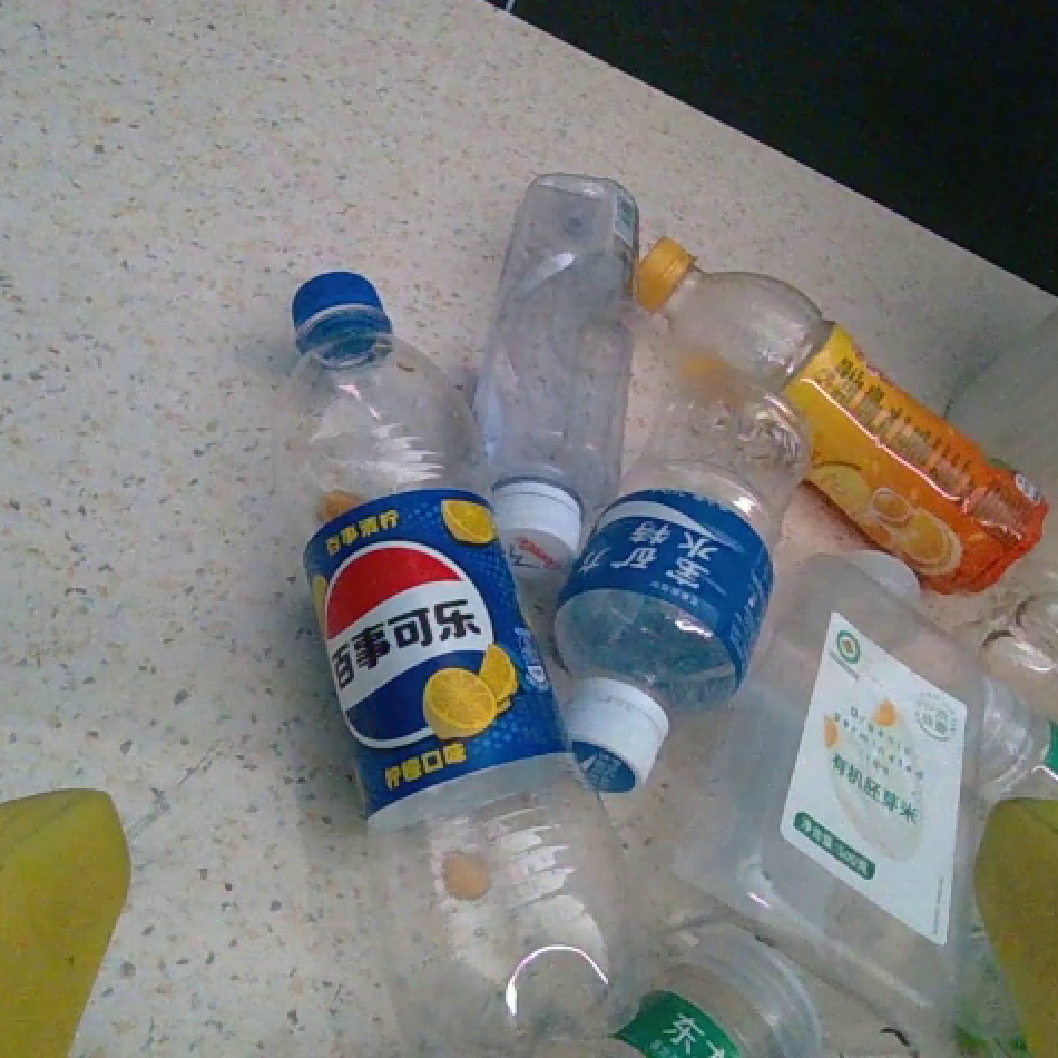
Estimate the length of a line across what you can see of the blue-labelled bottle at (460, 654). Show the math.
Real size: about 5.2 cm
Edge pixels: (334, 681), (532, 639)
Size in pixels = sqrt((532 - 334)^2 + (681 - 639)^2) = 202 px
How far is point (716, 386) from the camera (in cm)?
32.7
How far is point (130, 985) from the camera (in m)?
0.20
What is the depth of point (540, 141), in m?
0.45
